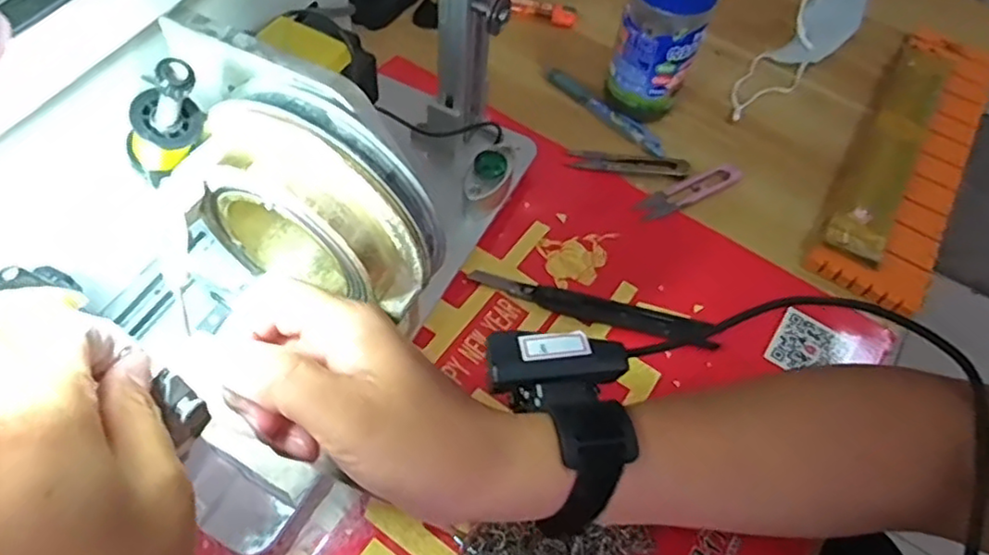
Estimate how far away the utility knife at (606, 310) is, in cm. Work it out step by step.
Edge pixels: (468, 278), (705, 332)
Actual size across the line of sight ≈ 17.1 cm
Size in the image = sqrt((705 - 468)^2 + (332 - 278)^2) = 243 px
Focal length ≈ 660 px
Depth = focal length * actual size / size in the image = 660 * 17.1 / 243 = 46.4 cm
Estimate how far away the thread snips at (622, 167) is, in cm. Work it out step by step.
Edge pixels: (569, 156), (690, 167)
Actual size across the line of sight ≈ 10.0 cm
Size in the image = sqrt((690 - 569)^2 + (167 - 156)^2) = 121 px
Depth = focal length * actual size / size in the image = 660 * 10.0 / 121 = 54.5 cm
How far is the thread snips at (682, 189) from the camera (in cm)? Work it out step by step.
Edge pixels: (642, 211), (740, 170)
Actual size across the line of sight ≈ 8.5 cm
Size in the image = sqrt((740 - 642)^2 + (211 - 170)^2) = 106 px
Depth = focal length * actual size / size in the image = 660 * 8.5 / 106 = 52.9 cm
